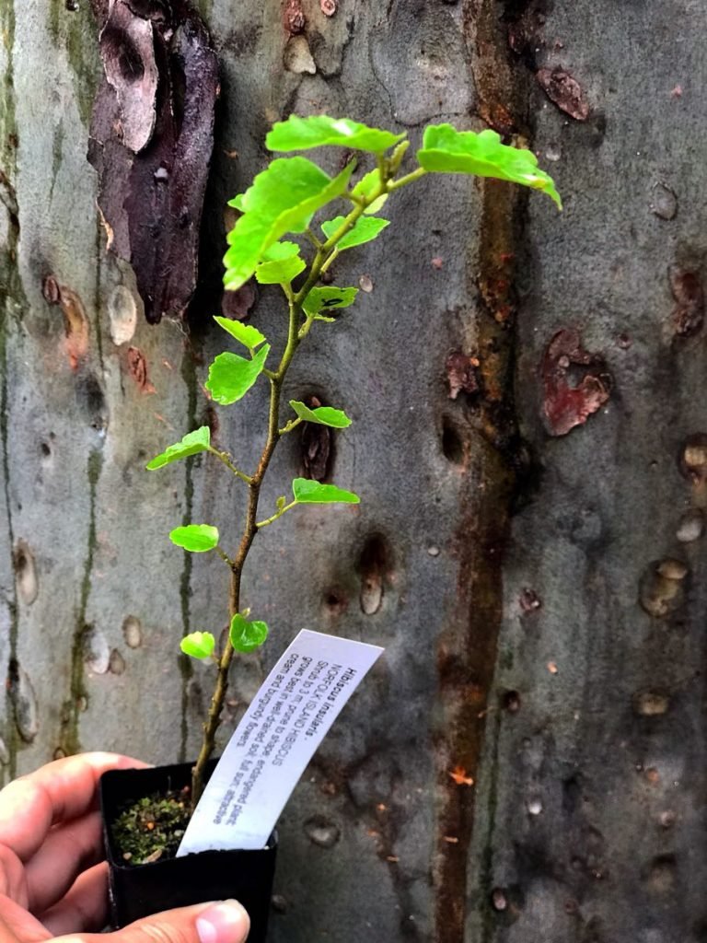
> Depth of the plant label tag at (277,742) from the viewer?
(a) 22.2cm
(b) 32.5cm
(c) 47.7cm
(c) 47.7cm
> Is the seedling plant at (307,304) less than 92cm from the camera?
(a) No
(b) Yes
(b) Yes
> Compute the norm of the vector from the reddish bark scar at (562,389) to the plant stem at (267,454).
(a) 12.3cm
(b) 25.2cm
(a) 12.3cm
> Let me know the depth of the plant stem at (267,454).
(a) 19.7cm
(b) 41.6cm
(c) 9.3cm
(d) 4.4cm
(b) 41.6cm
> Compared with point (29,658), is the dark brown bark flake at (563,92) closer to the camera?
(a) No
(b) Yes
(b) Yes
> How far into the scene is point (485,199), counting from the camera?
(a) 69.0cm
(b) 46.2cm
(b) 46.2cm
